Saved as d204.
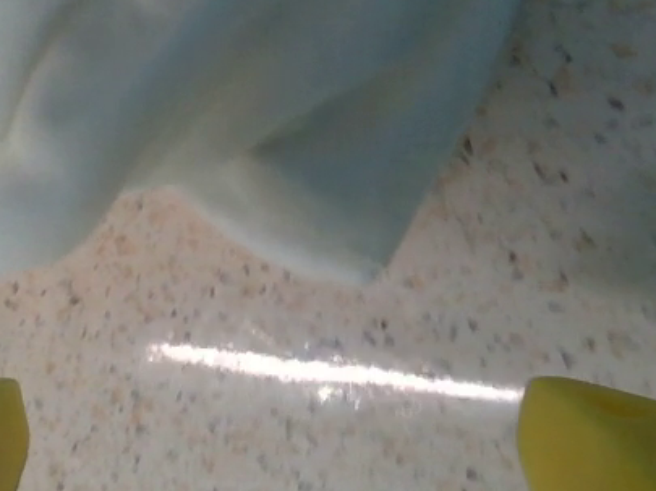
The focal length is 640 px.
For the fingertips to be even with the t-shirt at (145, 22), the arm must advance 3.8 centimeters.
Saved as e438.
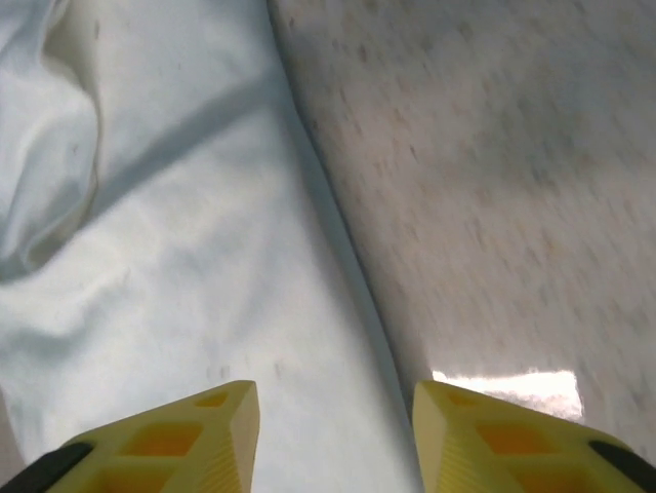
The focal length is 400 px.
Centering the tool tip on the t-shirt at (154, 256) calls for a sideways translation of 8.5 centimeters left.
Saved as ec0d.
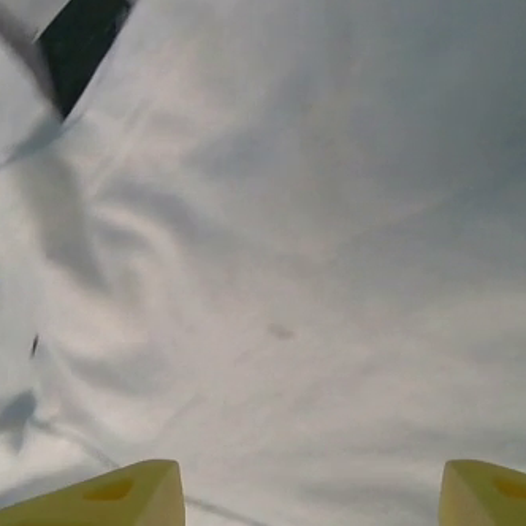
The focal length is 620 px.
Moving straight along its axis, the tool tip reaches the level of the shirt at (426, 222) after 6.1 centimeters.
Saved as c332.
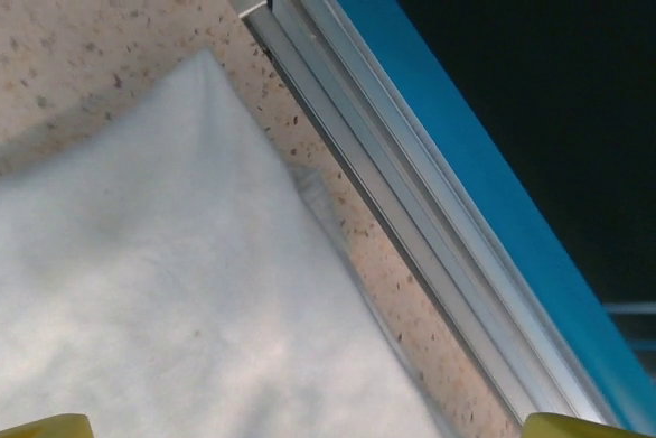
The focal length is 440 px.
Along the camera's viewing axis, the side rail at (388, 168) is 17.8 centimeters out.
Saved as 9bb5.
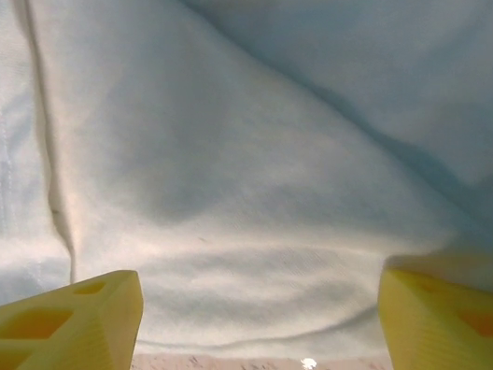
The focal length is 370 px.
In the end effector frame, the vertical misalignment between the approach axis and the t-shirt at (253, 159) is 2.9 centimeters up.
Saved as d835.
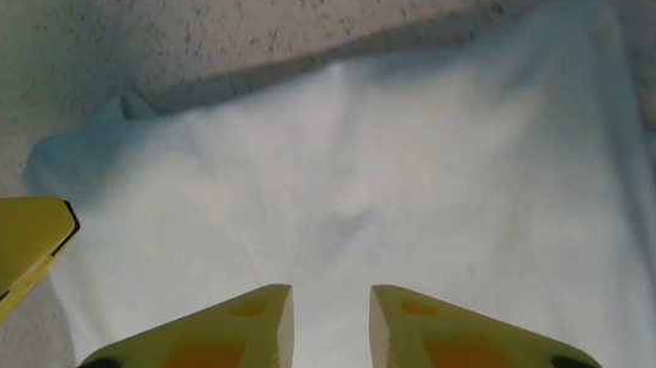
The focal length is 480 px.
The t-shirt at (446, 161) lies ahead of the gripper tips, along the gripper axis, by 9.0 centimeters.
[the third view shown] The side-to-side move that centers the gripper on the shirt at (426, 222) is 2.6 centimeters right.
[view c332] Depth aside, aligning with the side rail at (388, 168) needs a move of 3.4 centimeters right and 3.2 centimeters up.
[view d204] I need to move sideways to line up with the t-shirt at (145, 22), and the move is 2.1 centimeters left.
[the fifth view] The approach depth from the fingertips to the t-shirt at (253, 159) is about 1.5 centimeters.
